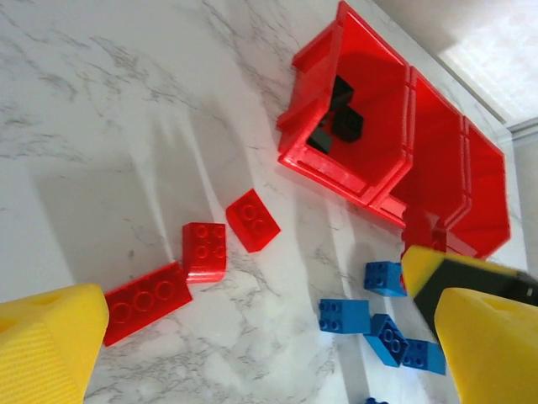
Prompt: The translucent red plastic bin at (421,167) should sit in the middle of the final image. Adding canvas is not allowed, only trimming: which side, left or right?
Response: left

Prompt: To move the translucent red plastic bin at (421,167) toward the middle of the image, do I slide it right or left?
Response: left

